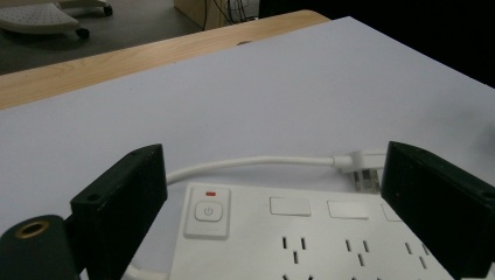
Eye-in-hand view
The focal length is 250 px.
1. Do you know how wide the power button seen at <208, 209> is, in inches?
My estimate is 0.7in.
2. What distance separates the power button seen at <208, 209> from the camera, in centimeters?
Roughly 17.3cm from the viewpoint.
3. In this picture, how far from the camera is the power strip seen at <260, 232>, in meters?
Close to 0.169m.
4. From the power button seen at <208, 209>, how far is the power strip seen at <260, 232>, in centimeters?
3.9cm
